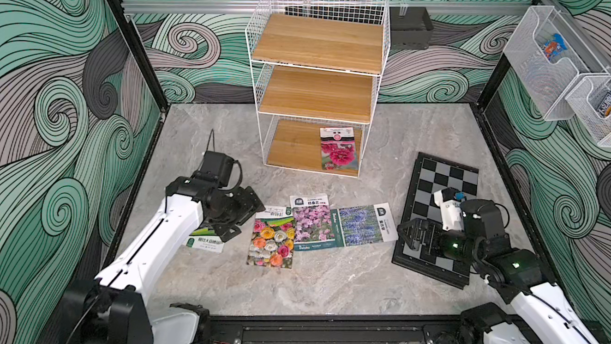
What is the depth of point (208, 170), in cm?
66.9
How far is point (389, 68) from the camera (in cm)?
116.9
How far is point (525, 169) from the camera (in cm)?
104.2
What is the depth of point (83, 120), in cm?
84.4
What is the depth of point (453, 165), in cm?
101.8
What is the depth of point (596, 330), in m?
0.78
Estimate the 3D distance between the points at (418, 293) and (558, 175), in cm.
50.2
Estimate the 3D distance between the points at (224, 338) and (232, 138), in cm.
58.4
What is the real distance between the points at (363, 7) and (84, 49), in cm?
71.8
